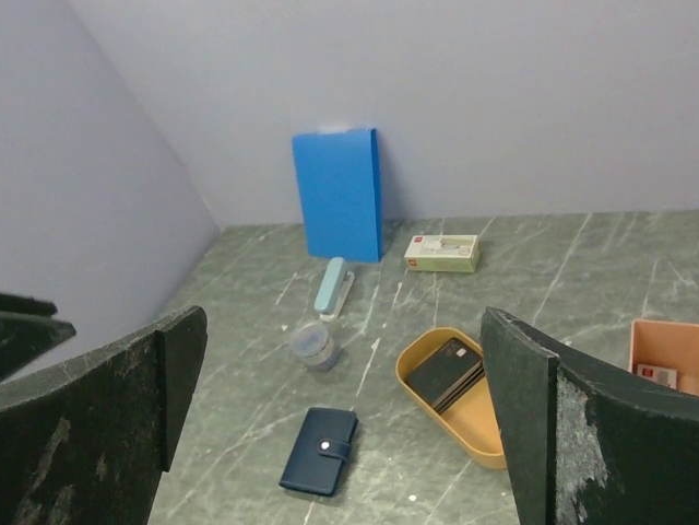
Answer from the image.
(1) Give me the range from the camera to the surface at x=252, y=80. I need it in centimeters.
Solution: 82.3 centimeters
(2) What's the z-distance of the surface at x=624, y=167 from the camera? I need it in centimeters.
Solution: 67.4 centimeters
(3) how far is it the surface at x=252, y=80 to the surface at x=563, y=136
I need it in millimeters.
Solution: 517 millimeters
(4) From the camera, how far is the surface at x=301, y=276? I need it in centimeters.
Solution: 88.9 centimeters
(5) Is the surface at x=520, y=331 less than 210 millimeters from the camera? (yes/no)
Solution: yes
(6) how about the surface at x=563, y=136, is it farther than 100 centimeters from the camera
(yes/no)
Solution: no
